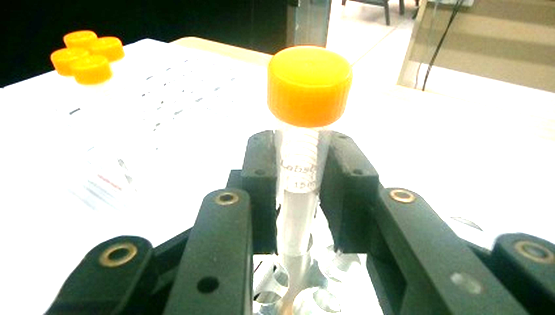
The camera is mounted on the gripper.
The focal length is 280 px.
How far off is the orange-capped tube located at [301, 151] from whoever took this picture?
~0.080 m
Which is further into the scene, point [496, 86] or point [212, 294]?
Point [496, 86]
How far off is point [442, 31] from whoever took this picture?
~1.247 m
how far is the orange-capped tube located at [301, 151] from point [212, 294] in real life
~0.045 m
